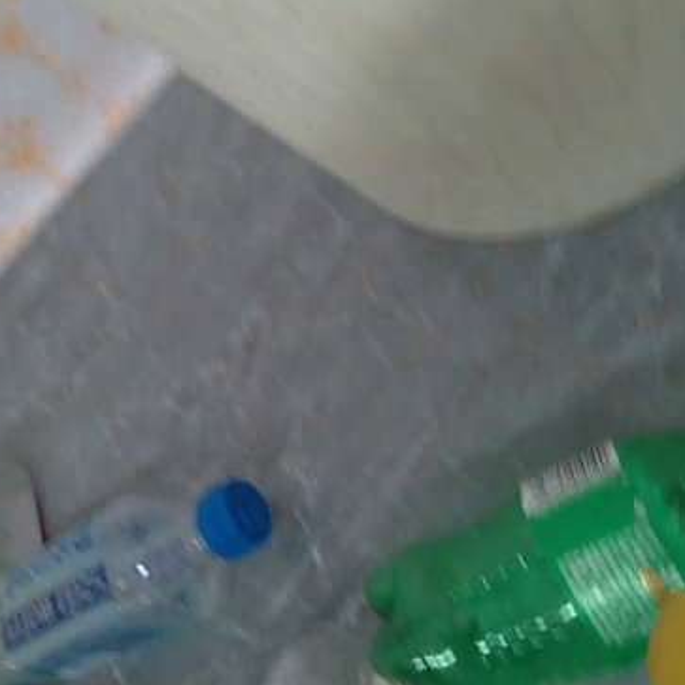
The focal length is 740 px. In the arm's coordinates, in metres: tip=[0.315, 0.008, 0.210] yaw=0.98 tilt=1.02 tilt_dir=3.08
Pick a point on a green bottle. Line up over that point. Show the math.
Green bottle: at (533, 601)
Going straight down, the gripper lands at: (618, 632)
Offset right in the image ≈ -0.021 m
Offset up in the image ≈ 0.009 m
Image right, in the arm's axes = (cos(yaw), sin(yaw)) = (cos(0.98), sin(0.98)) = (0.557, 0.830)
Image up, in the arm's axes = (-sin(yaw), cos(yaw)) = (-0.830, 0.557)
Move = offset right * image right + offset up * image up = -0.021 * (0.557, 0.830) + 0.009 * (-0.830, 0.557) = (-0.019, -0.012) m
Goal = tip + move = (0.315, 0.008) + (-0.019, -0.012) = (0.296, -0.004) m
Length of the move = sqrt((-0.019)^2 + (-0.012)^2) = 0.022 m
Lined up to begin with (within 0.02 m)? 0.022 >= 0.02, so no
